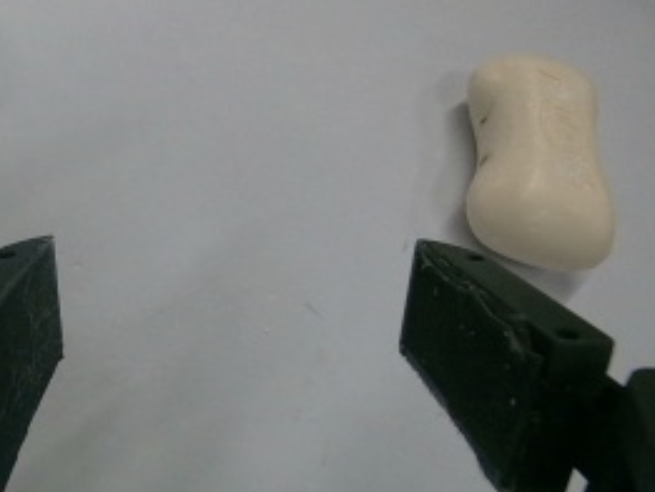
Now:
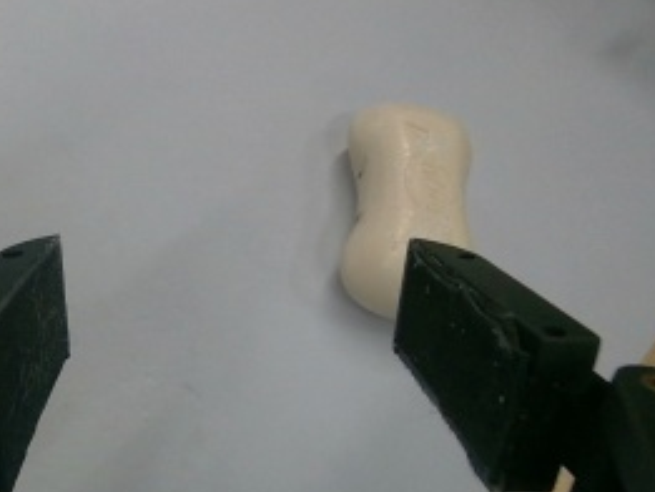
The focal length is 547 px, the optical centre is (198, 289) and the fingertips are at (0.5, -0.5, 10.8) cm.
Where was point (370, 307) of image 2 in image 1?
[494, 246]
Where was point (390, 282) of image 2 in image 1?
[525, 217]
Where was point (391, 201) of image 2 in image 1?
[525, 140]
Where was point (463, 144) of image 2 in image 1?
[592, 92]
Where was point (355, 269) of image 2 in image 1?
[480, 208]
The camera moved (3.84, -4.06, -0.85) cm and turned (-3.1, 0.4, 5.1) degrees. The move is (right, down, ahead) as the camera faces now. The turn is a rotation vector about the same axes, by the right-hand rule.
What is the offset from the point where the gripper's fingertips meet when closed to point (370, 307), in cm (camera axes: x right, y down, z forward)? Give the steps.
Same point in image 1: (494, 246)
Lens distortion: small
With the camera's turn undone = (494, 246) rotated by (3.1, -0.4, -5.1) degrees = (485, 190)
Disparity in y = 190 - 307 = -117 px
Pixels from centre = 190 - 289 = -99 px
Depth = (focal length × move down - pixels from centre × move ahead) / disparity = (547 × (-4.06) - (-99) × (-0.85)) / (-117) = (-2220.82 - 84.15) / (-117) = -2304.97 / (-117) = 19.7 cm
Right of the camera = (x - centre x) × depth / focal length = (370 - 198) × 19.7 / 547 = 6.2 cm
Down from the camera = (y - centre y) × depth / focal length = (307 - 289) × 19.7 / 547 = 0.6 cm
From the fingertips = (right, down, depth) - fingertips = (6.2, 0.6, 19.7) - (0.5, -0.5, 10.8) = (5.7, 1.1, 8.9) cm
Between the fingers? no
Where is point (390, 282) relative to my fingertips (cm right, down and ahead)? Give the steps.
Same point in image 1: (525, 217)
Lens distortion: small
With the camera's turn undone = (525, 217) rotated by (3.1, -0.4, -5.1) degrees = (514, 158)
Disparity in x = 514 - 390 = 124 px
Pixels from centre = 514 - 198 = 316 px
Depth = (focal length × move right - pixels from centre × move ahead) / disparity = (547 × 3.84 - 316 × (-0.85)) / 124 = (2100.48 - (-268.6)) / 124 = 2369.08 / 124 = 19.1 cm
Right of the camera = (x - centre x) × depth / focal length = (390 - 198) × 19.1 / 547 = 6.7 cm
Down from the camera = (y - centre y) × depth / focal length = (282 - 289) × 19.1 / 547 = -0.2 cm
From the fingertips = (right, down, depth) - fingertips = (6.7, -0.2, 19.1) - (0.5, -0.5, 10.8) = (6.2, 0.3, 8.3) cm
Between the fingers? no
